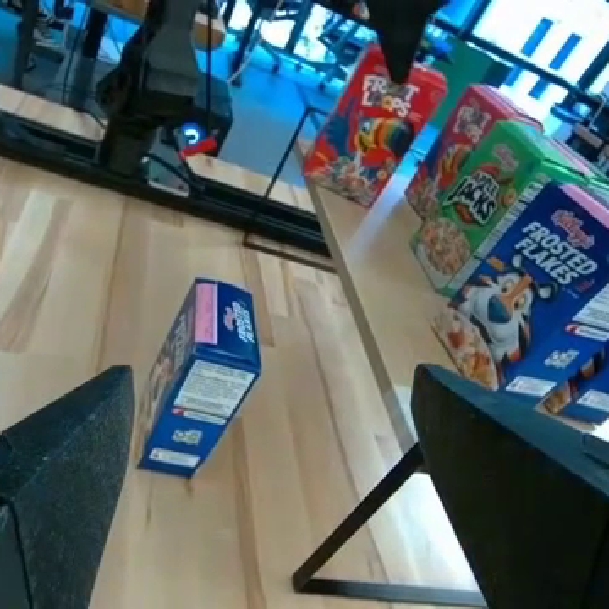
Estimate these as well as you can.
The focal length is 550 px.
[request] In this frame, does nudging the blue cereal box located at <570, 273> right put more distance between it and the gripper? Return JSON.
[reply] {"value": true}
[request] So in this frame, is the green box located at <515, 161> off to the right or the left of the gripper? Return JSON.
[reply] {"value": "right"}
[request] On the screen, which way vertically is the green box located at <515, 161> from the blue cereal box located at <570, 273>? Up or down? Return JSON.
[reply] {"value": "up"}
